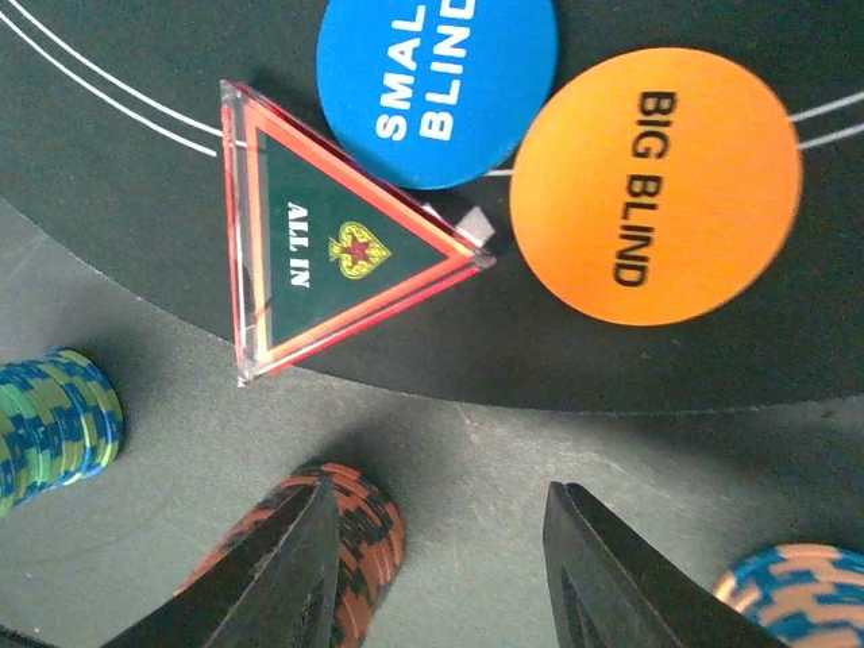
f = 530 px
Determine whether the orange disc at (655,189) is narrower than 12 cm. Answer: yes
Work out how far the orange disc at (655,189) is from the camera's viewpoint. Answer: 9.4 cm
How far back from the lens is the blue disc at (434,88)? Answer: 10.3 cm
